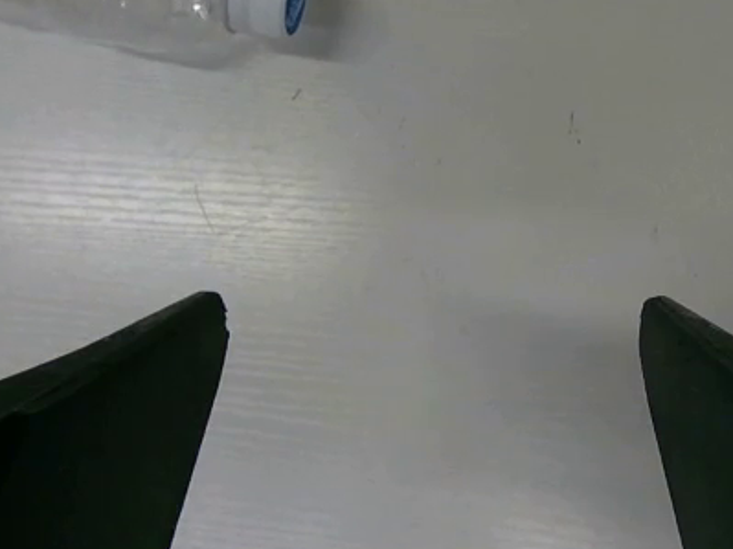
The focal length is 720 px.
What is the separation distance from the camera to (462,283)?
29.7 centimetres

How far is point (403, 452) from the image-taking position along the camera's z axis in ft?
0.99

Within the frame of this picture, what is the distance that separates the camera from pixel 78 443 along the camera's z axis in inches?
3.95

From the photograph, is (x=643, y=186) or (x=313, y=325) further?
(x=313, y=325)

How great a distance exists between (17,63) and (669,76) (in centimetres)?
27.9

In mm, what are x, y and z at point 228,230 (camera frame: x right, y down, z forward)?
(-57, -19, 311)

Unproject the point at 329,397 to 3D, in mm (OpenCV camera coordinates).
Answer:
(-14, 50, 306)

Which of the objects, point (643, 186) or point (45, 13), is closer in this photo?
point (643, 186)

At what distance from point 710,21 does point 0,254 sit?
0.32 m

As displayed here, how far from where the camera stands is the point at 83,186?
0.32 m

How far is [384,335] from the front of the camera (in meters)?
0.30

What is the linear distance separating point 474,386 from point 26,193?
0.21 meters

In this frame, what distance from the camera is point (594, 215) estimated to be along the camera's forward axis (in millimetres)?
287

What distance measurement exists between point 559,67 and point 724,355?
0.21m

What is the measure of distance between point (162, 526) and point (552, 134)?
0.22m

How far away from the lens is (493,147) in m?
0.29

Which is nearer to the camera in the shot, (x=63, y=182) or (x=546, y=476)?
(x=546, y=476)

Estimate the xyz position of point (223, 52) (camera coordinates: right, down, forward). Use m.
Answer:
(-0.061, -0.095, 0.310)

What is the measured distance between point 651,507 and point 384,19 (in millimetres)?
230

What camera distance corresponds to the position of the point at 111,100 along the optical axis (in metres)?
0.32

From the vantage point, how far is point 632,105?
28.4 cm
